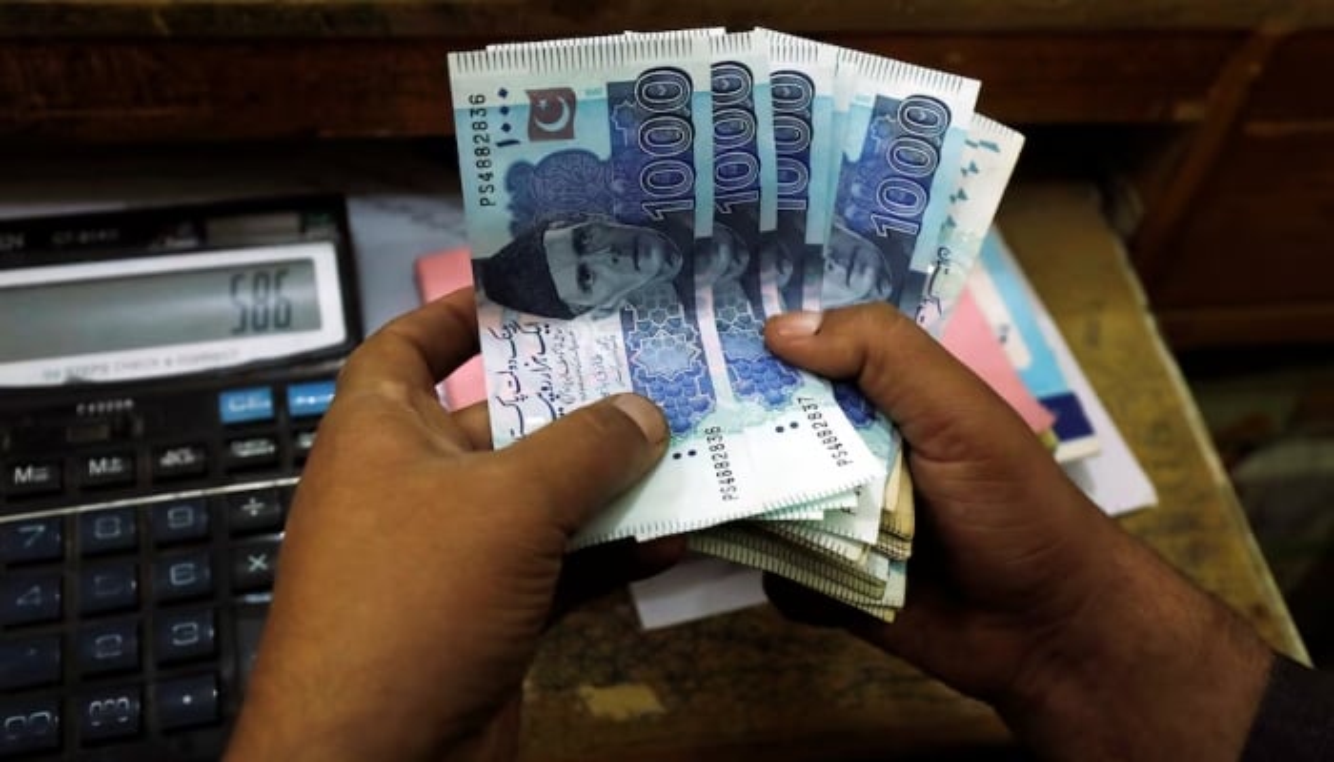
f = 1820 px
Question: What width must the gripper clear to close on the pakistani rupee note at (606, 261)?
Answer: 7.1 cm.

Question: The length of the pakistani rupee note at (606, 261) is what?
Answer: 15.0 cm.

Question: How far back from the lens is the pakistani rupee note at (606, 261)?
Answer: 55.8 cm.

